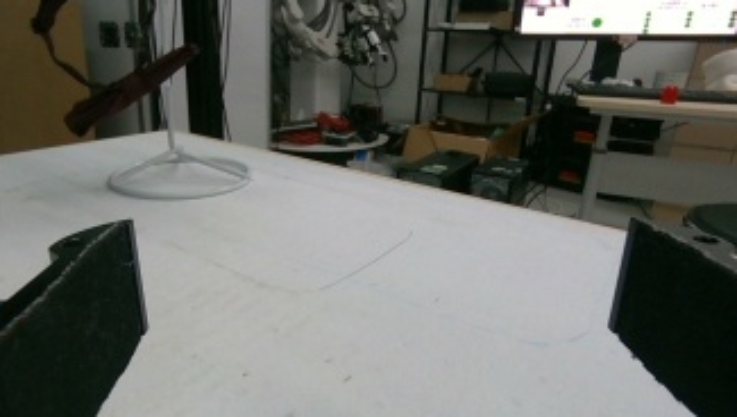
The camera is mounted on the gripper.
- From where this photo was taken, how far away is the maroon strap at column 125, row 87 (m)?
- 0.434m
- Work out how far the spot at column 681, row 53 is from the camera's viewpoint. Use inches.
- 102.3in
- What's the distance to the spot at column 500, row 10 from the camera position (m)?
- 2.953m
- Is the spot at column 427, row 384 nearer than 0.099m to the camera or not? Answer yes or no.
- no
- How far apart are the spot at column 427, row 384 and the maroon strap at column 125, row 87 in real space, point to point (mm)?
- 382mm
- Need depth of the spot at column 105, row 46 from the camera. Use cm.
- 210.6cm
